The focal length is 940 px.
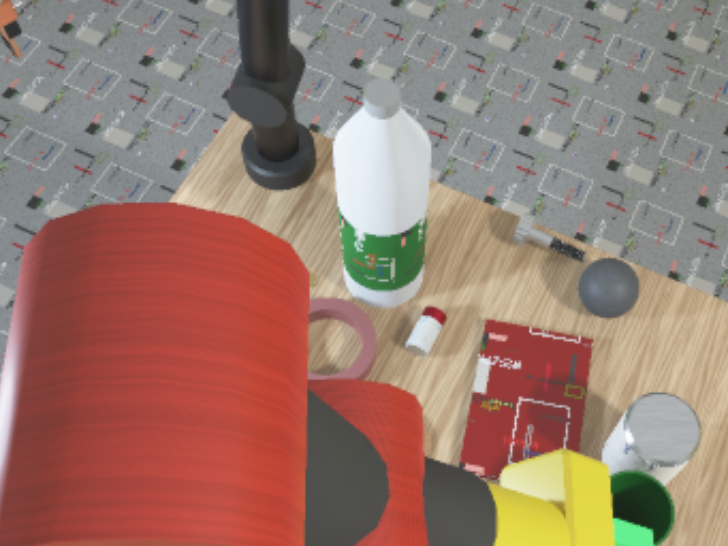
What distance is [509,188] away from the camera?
2.162m

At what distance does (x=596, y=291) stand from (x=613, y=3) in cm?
167.2

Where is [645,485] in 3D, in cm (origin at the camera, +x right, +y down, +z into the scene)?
(25.9, 19.5, 83.7)

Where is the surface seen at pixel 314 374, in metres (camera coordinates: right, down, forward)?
(-0.050, 0.105, 0.976)

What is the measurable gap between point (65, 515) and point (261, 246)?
8.2 cm

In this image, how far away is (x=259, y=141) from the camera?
3.500ft

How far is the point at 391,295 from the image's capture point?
39.83 inches

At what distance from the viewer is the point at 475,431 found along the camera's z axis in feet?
3.132

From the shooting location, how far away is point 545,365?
98.7 centimetres

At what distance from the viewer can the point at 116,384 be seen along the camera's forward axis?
0.716 ft

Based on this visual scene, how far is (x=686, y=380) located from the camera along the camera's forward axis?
0.986 m

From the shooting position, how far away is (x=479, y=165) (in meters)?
2.194

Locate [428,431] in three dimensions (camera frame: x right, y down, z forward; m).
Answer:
(0.066, 0.164, 0.963)

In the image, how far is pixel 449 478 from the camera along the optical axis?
41.9cm
